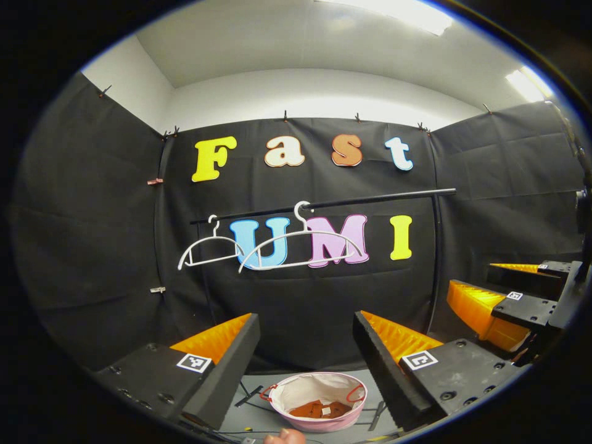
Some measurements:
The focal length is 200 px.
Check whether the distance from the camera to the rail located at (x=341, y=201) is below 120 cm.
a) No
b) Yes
b
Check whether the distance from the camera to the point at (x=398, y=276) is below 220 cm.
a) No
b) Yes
b
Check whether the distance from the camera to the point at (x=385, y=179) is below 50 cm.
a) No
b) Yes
a
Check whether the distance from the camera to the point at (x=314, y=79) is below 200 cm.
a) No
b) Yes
b
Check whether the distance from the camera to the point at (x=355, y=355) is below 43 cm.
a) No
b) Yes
a
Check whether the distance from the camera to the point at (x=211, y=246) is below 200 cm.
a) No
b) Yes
b
